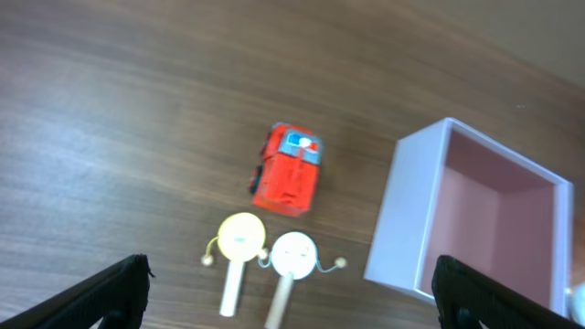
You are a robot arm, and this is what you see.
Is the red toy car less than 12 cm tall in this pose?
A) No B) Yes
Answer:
B) Yes
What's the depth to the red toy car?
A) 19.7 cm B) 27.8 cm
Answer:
B) 27.8 cm
